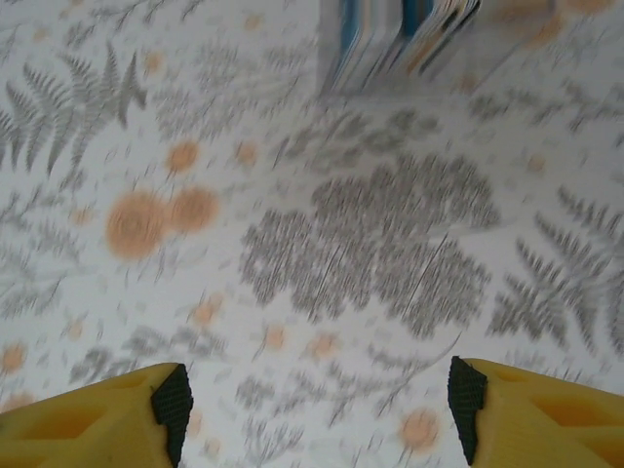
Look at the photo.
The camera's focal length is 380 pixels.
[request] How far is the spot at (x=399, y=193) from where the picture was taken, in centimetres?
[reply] Roughly 22.7 centimetres
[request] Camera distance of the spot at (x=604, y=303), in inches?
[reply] Roughly 7.8 inches
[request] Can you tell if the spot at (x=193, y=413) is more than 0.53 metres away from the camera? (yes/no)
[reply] No
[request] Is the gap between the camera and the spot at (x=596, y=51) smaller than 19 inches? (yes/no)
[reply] Yes
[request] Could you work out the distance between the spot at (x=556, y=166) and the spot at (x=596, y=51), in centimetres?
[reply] Roughly 7.6 centimetres
